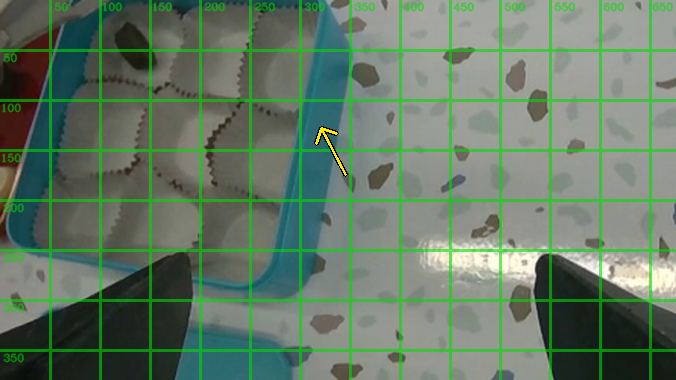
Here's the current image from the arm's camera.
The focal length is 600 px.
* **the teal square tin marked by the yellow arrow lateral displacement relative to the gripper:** Left by 2.7 centimeters
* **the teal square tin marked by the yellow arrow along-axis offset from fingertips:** 17.9 centimeters
